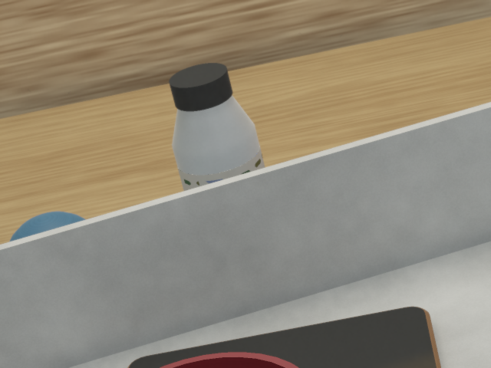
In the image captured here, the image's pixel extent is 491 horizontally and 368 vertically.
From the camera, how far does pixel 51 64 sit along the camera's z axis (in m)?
1.050

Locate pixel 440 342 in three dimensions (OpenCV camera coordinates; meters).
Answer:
(0.089, 0.072, 0.650)

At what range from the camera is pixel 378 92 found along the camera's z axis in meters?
0.933

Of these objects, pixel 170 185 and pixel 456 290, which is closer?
pixel 456 290

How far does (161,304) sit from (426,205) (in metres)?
0.140

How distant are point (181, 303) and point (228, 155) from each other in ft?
0.253

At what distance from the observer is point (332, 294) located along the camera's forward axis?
2.325 feet

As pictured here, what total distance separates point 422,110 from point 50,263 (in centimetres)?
30.7

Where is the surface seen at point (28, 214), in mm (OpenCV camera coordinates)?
(-135, 19, 883)

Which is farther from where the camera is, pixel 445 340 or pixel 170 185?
pixel 170 185

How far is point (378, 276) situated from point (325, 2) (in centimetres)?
36.0

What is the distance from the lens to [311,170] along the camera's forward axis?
686 mm

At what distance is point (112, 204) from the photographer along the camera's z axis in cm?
86.9

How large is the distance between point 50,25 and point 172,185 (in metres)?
0.223

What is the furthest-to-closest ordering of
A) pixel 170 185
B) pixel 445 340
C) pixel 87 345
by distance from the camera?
pixel 170 185, pixel 87 345, pixel 445 340

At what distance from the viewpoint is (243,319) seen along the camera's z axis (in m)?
0.707

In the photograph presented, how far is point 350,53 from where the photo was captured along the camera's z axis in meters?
1.006

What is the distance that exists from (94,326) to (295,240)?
107 millimetres

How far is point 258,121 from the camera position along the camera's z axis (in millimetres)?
934

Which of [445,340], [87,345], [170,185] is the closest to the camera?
[445,340]

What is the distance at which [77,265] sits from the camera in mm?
682

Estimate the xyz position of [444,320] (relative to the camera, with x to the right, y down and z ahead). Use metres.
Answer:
(0.093, 0.064, 0.665)

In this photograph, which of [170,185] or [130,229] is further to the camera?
[170,185]
